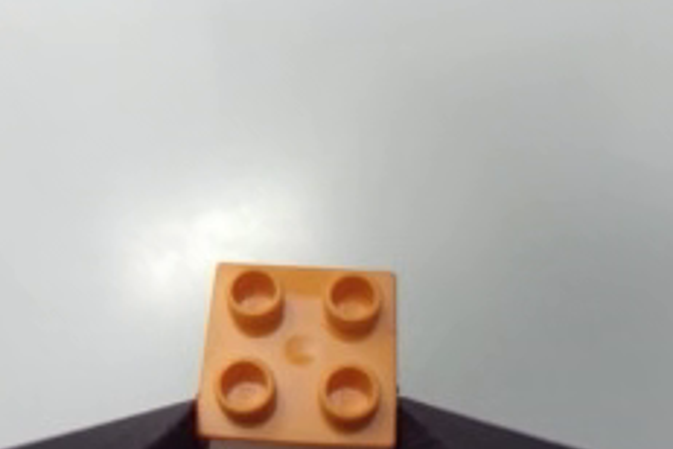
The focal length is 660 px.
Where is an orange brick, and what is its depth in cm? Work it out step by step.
Location: (298, 389)
Edge pixels: (204, 351), (393, 360)
Apparent size = sqrt((393 - 204)^2 + (360 - 351)^2) = 189 px
Real size: about 3.0 cm
Depth = focal length * real size / apparent size = 660 * 3.0 / 189 = 10.5 cm
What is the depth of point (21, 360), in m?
0.172
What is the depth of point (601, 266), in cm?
17.7
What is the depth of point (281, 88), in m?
0.225
